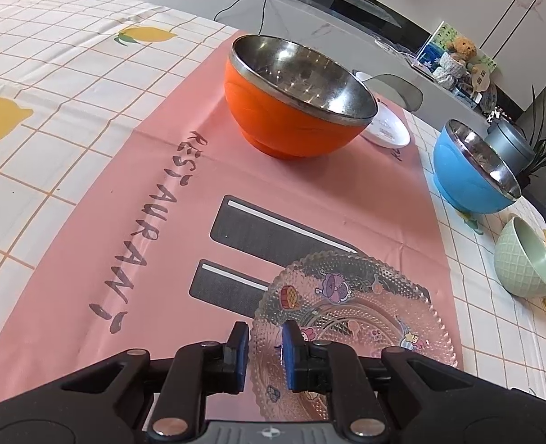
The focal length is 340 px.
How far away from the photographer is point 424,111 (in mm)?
1441

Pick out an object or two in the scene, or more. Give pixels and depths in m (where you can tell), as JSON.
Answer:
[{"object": "orange bowl", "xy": [297, 97]}, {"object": "white plate", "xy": [390, 128], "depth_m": 0.405}]

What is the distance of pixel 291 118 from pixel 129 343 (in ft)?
0.55

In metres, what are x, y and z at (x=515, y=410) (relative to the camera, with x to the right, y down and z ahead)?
(0.054, 0.040, 0.051)

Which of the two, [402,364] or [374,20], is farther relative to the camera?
[374,20]

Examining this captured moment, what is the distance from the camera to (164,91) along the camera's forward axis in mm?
279

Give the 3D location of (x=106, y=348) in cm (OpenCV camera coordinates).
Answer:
(-7.9, 5.8, 13.5)

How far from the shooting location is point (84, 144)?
0.673ft

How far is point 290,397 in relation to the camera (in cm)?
13.9

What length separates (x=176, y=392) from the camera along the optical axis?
68 millimetres

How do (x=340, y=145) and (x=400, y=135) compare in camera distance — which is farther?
(x=400, y=135)

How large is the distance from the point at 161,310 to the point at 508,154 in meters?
1.62

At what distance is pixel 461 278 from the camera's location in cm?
28.1

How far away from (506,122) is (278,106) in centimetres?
161.9

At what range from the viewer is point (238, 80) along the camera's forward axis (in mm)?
217

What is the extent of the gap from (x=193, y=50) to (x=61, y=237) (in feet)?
0.95

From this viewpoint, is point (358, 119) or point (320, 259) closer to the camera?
point (320, 259)

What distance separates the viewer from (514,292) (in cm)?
29.2
